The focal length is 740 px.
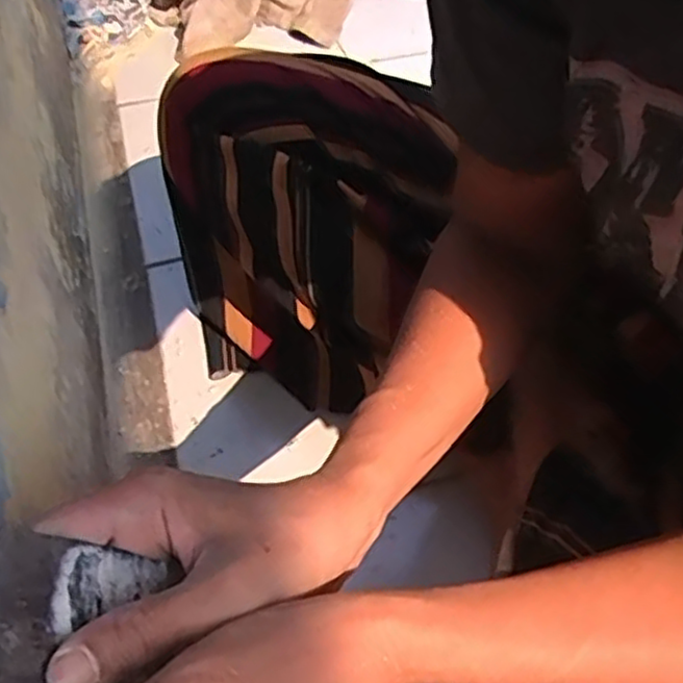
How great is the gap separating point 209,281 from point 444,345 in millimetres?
305

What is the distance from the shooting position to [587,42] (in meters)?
0.249

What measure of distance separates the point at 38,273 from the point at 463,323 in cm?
27.0

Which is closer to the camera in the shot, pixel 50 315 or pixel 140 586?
pixel 140 586

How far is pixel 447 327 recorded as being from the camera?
1.165 ft

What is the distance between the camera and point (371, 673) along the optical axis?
0.240 m

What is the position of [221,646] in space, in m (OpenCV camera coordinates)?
(-0.036, 0.092, 0.229)

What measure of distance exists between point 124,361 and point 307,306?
190mm

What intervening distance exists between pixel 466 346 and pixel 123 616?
0.194m

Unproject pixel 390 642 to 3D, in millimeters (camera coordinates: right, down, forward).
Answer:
(16, 97, 245)

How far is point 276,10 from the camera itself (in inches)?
39.43

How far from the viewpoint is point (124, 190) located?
787 mm

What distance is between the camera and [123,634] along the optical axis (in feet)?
0.762

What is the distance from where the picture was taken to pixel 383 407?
0.325m

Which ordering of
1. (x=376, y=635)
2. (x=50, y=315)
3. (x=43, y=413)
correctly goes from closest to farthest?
(x=376, y=635), (x=43, y=413), (x=50, y=315)

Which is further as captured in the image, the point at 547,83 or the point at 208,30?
the point at 208,30

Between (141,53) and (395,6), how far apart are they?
366 millimetres

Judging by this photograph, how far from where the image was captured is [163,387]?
60.1cm

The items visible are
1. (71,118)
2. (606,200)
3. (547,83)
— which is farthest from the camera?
(71,118)

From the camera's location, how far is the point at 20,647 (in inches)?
8.93

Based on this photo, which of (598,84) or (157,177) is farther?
(157,177)

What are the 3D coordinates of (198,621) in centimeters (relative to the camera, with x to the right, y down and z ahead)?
(-4.5, 8.8, 23.9)

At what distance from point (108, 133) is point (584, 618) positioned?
0.771m
